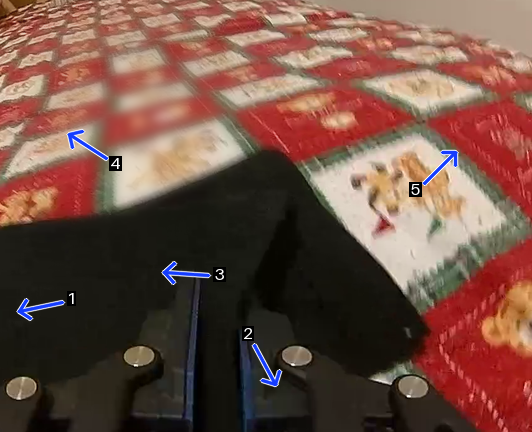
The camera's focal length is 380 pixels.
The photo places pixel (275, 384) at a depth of 7.6 cm.
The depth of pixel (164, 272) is 13.8 cm.
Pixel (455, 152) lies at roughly 19.5 cm from the camera.
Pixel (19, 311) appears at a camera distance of 12.7 cm.
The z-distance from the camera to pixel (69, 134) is 29.8 cm.
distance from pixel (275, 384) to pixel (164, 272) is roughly 7.5 cm
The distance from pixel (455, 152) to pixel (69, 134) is 29.8 cm.
